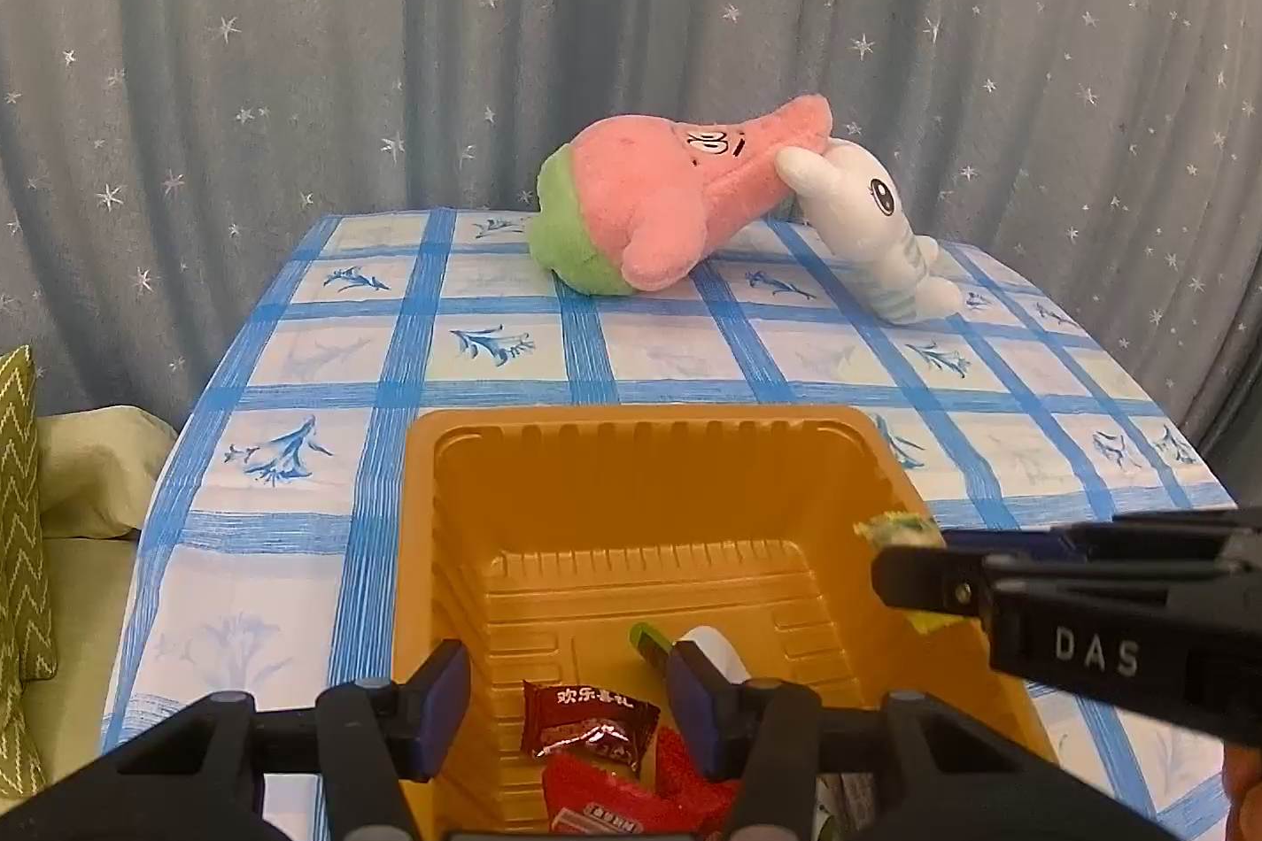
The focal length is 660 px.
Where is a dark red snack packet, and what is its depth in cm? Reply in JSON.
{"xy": [591, 718], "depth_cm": 23.4}
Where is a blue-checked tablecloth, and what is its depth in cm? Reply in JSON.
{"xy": [502, 351], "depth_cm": 42.8}
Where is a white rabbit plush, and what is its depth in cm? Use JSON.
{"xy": [874, 218], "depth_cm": 41.4}
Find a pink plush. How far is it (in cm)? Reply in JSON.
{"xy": [679, 191], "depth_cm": 41.7}
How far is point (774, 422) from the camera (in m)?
0.290
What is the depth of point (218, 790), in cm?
6.6
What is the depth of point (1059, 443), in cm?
39.9
